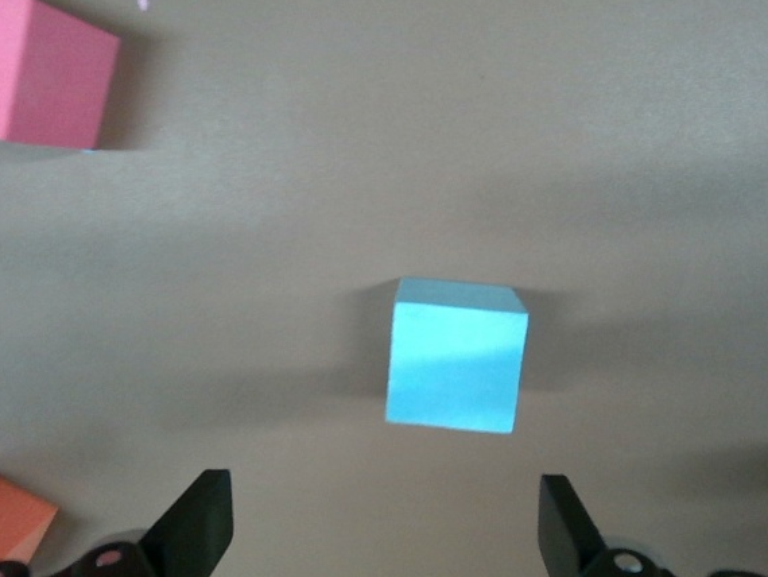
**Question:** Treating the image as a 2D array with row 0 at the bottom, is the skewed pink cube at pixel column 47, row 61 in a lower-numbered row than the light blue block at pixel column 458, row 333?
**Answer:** No

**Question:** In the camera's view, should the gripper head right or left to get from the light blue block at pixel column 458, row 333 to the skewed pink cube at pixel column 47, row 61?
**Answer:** Left

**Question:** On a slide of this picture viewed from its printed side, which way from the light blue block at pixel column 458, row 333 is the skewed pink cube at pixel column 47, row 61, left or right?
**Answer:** Left

